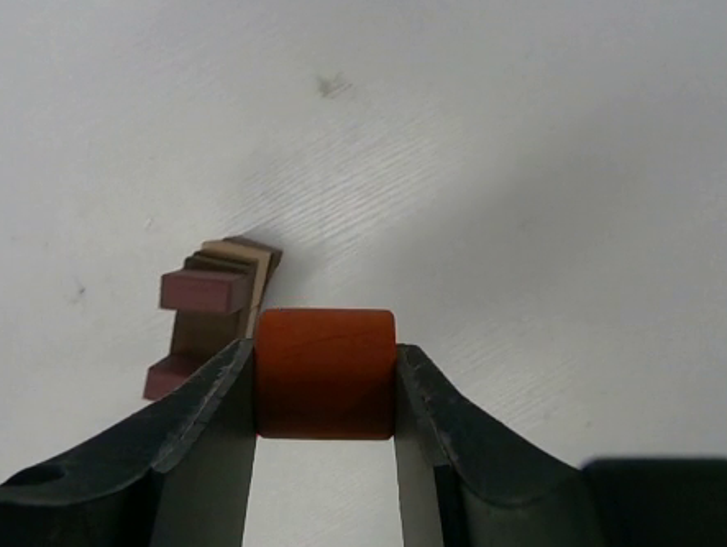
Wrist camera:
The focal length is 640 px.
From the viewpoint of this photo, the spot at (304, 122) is 0.37 m away.
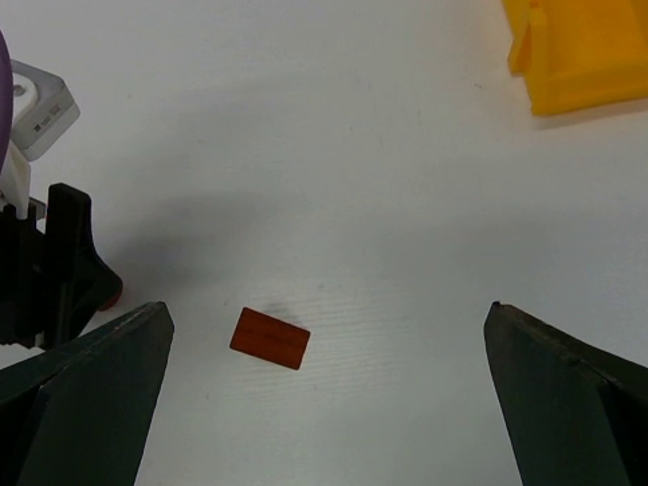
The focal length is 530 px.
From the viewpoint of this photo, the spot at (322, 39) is 0.45 m away.
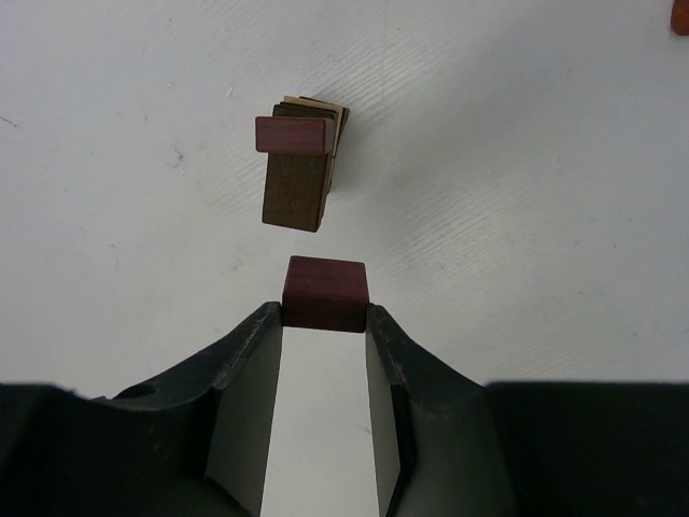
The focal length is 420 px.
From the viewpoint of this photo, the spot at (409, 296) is 0.32 m away.
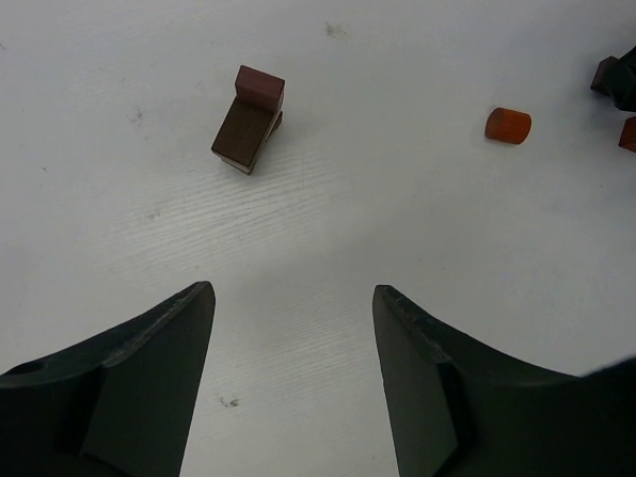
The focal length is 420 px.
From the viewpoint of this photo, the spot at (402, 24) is 0.40 m away.
